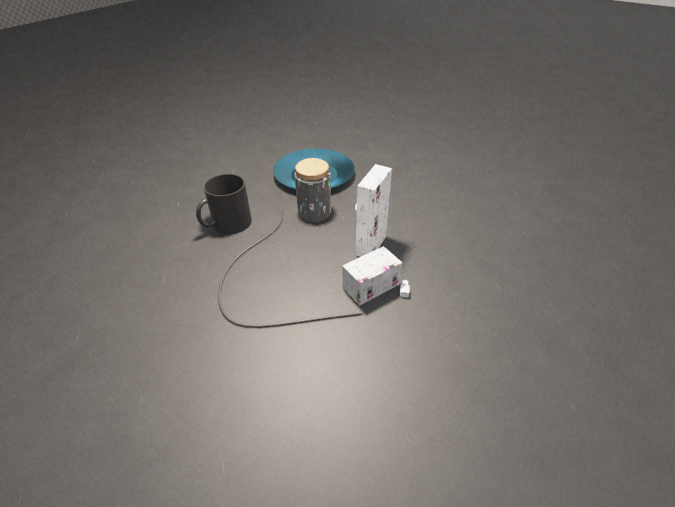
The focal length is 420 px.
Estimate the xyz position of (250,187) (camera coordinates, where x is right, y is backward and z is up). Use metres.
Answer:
(-0.233, -1.128, 0.177)

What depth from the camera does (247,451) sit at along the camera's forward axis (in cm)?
61.3

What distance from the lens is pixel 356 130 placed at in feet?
4.491

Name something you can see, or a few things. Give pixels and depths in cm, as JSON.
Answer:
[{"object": "box", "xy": [371, 275], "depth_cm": 79.1}, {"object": "mug", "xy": [226, 207], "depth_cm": 93.0}]

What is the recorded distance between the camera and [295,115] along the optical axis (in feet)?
4.785

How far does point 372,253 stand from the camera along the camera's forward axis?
836 mm

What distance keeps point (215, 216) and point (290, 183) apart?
0.798 ft

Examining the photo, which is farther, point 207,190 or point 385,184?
point 207,190

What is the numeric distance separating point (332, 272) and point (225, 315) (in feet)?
0.759

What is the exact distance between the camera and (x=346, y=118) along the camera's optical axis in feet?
4.708

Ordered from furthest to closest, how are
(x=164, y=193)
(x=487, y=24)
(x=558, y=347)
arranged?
1. (x=487, y=24)
2. (x=164, y=193)
3. (x=558, y=347)

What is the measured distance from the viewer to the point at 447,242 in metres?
0.952

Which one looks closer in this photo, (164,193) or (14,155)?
(164,193)

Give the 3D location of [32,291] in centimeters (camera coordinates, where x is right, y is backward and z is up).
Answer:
(-61.4, -85.1, -7.7)

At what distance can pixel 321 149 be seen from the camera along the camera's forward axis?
1.229m

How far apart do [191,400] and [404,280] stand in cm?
44.5

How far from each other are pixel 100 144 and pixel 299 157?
63.5cm

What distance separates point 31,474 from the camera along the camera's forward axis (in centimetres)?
59.2
